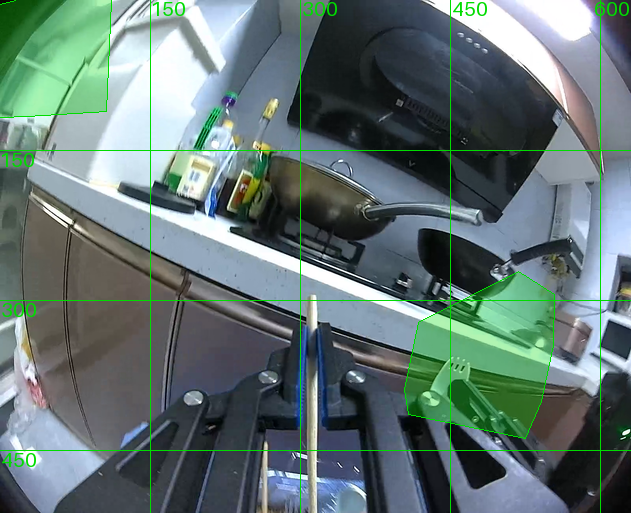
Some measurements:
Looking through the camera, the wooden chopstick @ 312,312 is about 13 cm away.
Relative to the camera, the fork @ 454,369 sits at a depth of 14 cm.
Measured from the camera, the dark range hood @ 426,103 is 45 cm away.
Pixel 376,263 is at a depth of 83 cm.
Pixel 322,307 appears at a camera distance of 25 cm.
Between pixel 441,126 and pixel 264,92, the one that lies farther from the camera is pixel 264,92.
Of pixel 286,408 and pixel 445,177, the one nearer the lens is pixel 286,408.
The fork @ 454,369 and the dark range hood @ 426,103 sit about 59 cm from each other.
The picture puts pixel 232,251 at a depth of 24 cm.
